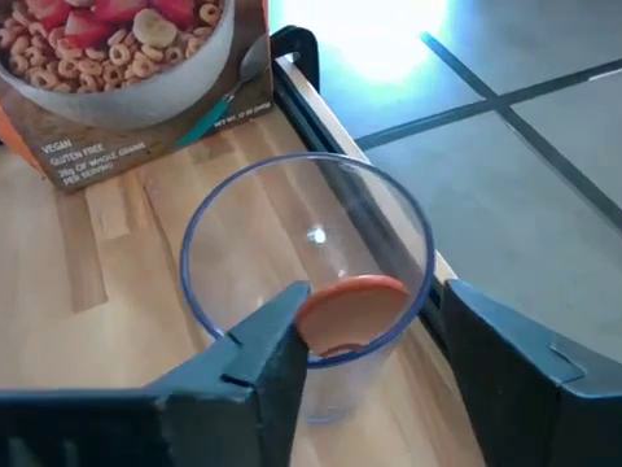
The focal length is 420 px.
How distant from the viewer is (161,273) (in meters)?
0.319

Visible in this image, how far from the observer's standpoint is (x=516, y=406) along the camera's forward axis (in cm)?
7.0

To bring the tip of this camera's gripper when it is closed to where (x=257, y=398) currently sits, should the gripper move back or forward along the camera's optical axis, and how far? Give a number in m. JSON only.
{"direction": "back", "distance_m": 0.048}

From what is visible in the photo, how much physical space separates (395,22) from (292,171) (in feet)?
7.859

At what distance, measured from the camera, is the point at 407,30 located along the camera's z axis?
2196mm

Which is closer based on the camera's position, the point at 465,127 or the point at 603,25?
the point at 465,127

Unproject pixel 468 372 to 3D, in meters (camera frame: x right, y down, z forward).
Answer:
(0.034, 0.030, 0.089)

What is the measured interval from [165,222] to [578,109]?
1.970 metres

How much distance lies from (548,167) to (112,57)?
1.624 meters

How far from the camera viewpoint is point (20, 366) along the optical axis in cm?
28.3

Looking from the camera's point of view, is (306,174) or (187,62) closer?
(306,174)

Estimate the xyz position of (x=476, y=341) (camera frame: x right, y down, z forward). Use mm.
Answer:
(34, 22, 84)

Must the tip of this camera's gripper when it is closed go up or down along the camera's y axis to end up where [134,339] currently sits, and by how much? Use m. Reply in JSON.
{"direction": "down", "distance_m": 0.051}

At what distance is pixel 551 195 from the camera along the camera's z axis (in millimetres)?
1465

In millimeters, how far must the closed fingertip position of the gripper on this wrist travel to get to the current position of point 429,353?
184

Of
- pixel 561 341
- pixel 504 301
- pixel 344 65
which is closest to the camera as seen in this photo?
pixel 561 341

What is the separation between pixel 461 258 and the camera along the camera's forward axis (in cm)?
132.4

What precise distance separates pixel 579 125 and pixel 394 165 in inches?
33.19

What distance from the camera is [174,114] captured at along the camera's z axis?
0.362m

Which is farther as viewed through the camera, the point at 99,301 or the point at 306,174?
the point at 99,301

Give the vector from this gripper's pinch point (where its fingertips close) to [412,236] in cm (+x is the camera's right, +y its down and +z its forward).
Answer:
(1.7, -1.7, 4.5)

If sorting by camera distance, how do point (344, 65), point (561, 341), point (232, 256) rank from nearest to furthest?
point (561, 341) < point (232, 256) < point (344, 65)

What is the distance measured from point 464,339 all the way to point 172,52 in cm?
32.1

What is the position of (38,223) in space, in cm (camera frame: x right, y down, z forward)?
(-21.4, -0.8, 35.1)

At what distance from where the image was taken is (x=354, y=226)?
17.4cm

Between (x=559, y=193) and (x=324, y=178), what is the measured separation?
5.176ft

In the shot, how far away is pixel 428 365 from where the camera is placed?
26.7 centimetres
